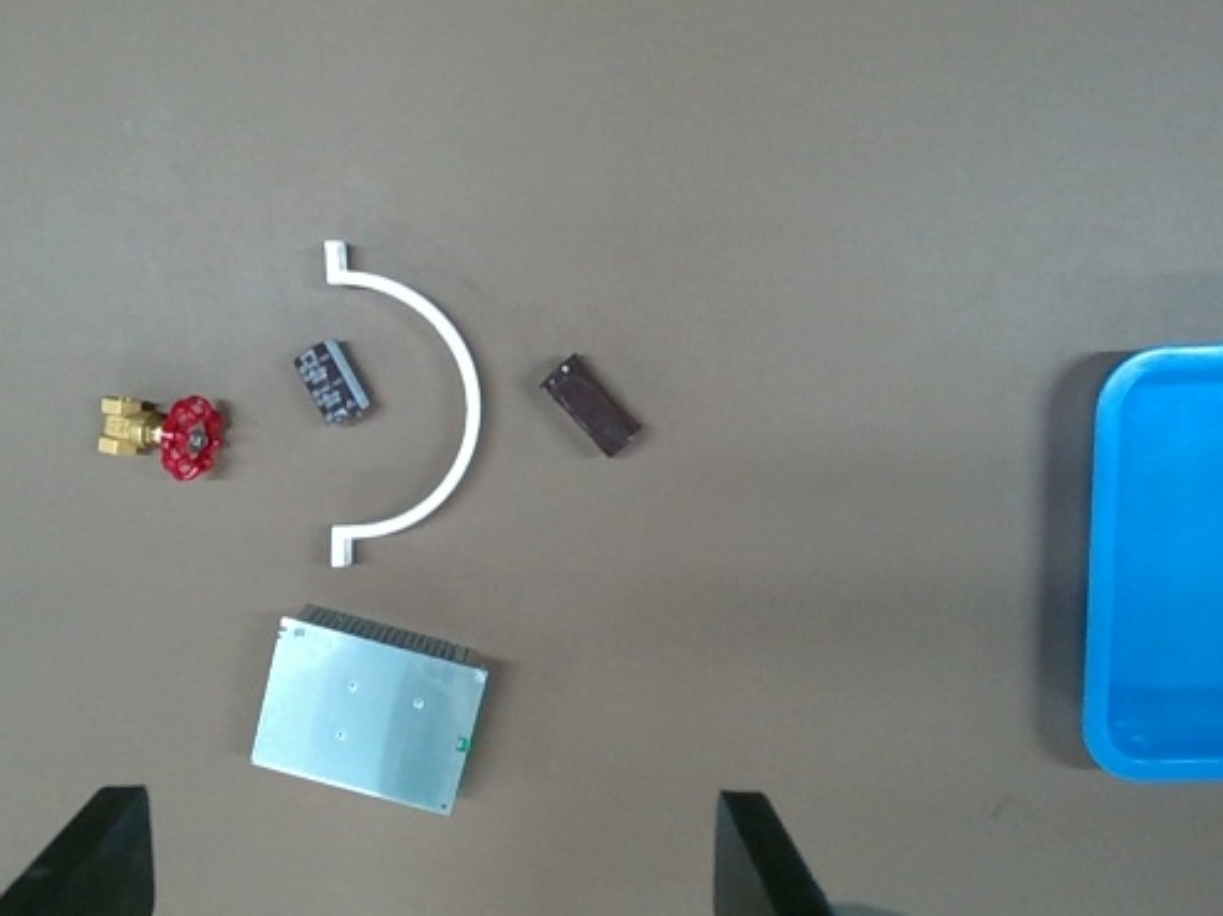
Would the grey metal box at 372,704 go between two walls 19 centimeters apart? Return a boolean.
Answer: True
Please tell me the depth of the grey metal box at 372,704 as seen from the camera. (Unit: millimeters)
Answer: 587
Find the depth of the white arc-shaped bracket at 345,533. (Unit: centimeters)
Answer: 58.8
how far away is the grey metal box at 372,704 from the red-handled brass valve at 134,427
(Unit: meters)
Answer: 0.224
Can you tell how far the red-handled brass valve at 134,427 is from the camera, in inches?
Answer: 23.1
